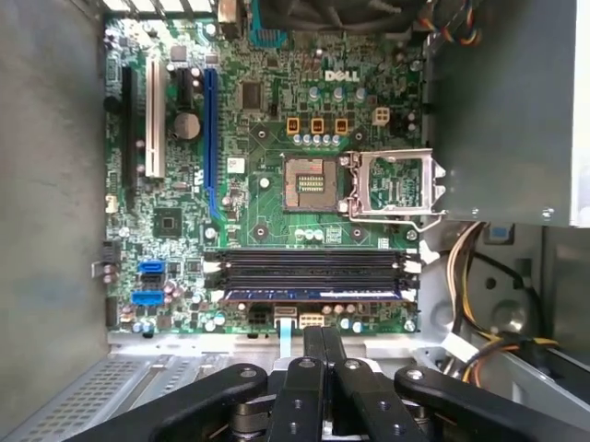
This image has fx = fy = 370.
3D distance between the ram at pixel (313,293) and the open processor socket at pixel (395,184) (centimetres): 10.6
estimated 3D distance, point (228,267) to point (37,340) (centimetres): 12.6
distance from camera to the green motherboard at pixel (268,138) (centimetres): 28.2
